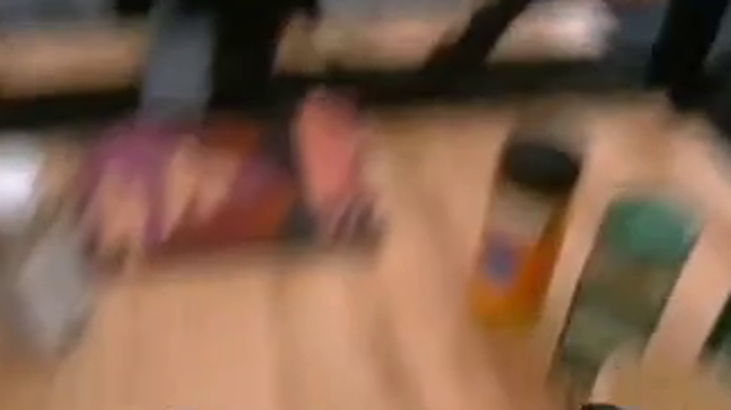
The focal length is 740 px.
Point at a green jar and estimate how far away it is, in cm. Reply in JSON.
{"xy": [646, 241], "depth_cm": 33.4}
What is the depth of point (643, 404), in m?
0.273
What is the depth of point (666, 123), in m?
0.607
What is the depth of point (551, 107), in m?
0.618
